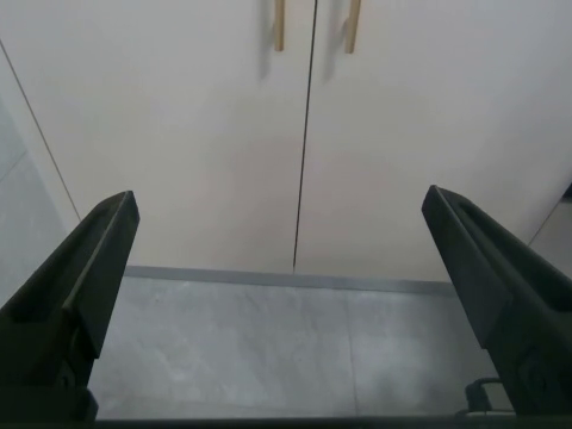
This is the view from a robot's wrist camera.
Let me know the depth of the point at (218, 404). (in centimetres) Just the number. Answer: 67.1
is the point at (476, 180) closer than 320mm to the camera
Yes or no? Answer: no
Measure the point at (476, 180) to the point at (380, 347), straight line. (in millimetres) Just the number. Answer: 372
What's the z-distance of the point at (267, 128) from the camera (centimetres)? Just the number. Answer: 53.3
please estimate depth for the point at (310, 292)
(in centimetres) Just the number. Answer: 84.8
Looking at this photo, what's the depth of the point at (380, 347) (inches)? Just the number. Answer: 30.2
